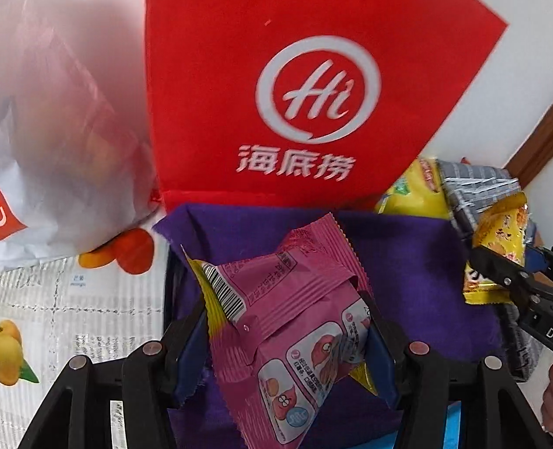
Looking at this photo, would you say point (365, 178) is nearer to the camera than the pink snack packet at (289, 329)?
No

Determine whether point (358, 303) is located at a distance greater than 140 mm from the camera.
No

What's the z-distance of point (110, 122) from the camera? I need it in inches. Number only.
7.0

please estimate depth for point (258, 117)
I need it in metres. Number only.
0.173

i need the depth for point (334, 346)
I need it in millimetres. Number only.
86

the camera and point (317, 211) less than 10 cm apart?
No

